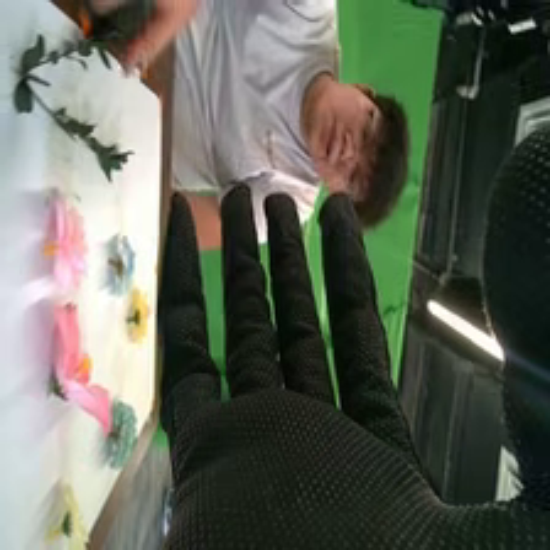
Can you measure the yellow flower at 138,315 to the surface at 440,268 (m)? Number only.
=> 3.00
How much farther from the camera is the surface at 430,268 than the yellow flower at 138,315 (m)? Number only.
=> 2.52
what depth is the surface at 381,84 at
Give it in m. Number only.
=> 1.44
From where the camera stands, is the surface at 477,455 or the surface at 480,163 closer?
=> surface at 477,455
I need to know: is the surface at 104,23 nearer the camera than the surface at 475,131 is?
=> yep
